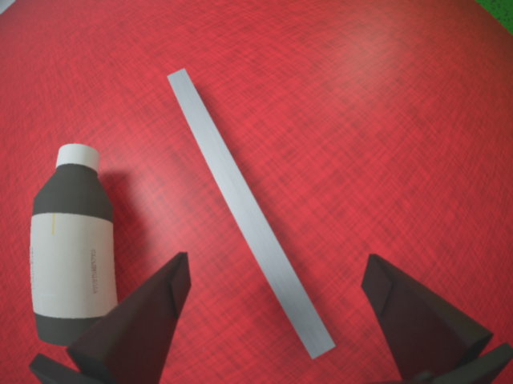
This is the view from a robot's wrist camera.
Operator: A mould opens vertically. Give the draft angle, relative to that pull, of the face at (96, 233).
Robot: 15 degrees
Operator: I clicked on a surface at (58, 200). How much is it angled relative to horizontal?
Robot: 24 degrees
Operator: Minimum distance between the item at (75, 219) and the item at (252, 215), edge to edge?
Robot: 6 centimeters
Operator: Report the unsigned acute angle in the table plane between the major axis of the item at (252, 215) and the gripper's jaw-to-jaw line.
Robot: 61 degrees
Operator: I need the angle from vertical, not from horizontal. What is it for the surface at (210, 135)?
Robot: 90 degrees
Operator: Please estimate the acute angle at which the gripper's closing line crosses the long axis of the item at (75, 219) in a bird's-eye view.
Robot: 82 degrees
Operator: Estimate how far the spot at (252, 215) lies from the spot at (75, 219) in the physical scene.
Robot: 9 centimeters
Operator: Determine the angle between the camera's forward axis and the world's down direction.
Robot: 16 degrees
